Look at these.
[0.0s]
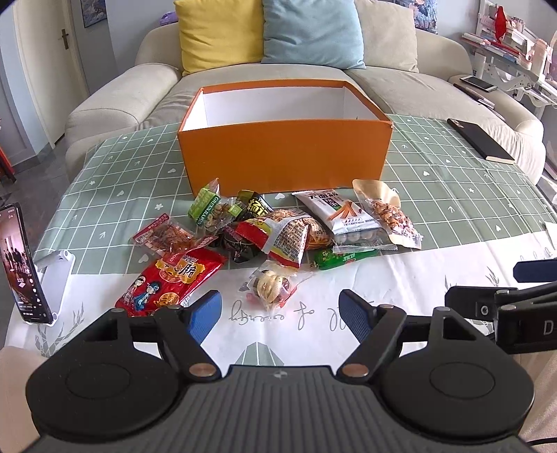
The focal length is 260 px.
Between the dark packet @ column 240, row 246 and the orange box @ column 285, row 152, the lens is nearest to the dark packet.
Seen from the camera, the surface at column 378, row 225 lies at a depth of 28.6cm.
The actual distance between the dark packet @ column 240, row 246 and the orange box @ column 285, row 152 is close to 13.9cm.
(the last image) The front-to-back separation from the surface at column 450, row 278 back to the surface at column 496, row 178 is 15.0cm.
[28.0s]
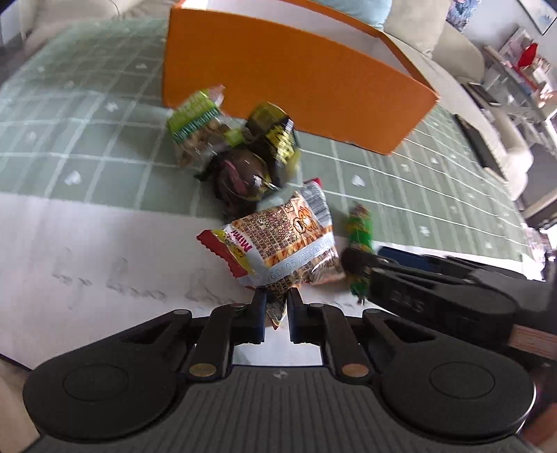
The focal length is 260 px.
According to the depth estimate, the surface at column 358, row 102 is 24.0cm from the camera.
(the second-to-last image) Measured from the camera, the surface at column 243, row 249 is 29.0cm away.
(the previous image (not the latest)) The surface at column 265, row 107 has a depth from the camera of 48.1cm.
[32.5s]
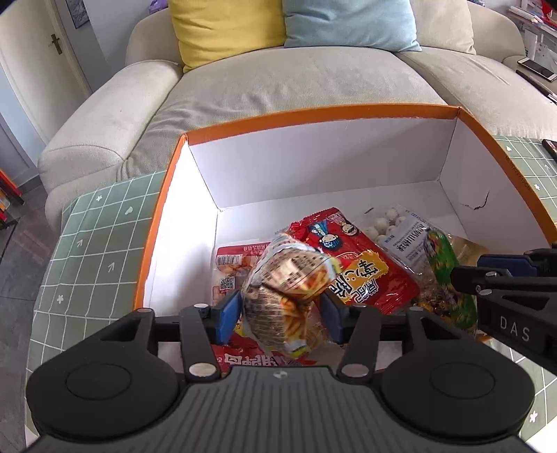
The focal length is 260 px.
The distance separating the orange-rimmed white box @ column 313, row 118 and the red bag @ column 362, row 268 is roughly 13.9cm.
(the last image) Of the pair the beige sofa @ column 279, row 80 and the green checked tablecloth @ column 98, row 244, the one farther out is the beige sofa.
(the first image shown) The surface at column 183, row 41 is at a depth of 87.5cm.
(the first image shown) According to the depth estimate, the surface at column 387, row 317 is 8.9cm from the camera.
